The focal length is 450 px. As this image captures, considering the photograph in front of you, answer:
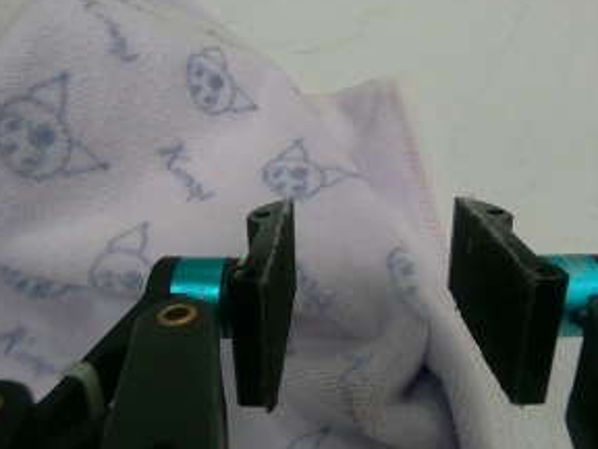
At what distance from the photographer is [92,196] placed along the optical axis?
13.0cm

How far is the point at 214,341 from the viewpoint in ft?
0.206

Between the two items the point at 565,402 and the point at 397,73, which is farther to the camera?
the point at 397,73

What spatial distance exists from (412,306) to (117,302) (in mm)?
84

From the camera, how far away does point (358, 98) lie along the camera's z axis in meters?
0.202

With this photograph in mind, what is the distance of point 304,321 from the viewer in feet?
0.396

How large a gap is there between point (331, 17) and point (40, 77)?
7.06 inches

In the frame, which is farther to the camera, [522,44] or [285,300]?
[522,44]

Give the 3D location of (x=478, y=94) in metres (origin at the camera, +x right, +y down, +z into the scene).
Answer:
(0.082, -0.059, 0.199)

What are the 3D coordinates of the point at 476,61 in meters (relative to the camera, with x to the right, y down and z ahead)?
(0.086, -0.079, 0.212)

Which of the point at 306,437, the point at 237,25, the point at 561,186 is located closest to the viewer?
the point at 306,437

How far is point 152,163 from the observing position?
132 mm

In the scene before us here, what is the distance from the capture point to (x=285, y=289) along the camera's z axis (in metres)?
0.085

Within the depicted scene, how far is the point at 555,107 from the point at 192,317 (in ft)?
0.613

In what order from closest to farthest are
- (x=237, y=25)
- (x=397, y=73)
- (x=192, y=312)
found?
1. (x=192, y=312)
2. (x=397, y=73)
3. (x=237, y=25)

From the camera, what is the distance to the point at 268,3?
26.5 cm

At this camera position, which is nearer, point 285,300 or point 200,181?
point 285,300

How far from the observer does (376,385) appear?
4.01 inches

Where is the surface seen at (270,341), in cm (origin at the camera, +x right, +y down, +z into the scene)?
(-0.4, 1.9, 7.4)

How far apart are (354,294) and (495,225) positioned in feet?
0.140

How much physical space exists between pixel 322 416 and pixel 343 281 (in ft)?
0.107

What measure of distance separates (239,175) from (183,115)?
0.023m

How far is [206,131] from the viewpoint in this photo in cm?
13.3
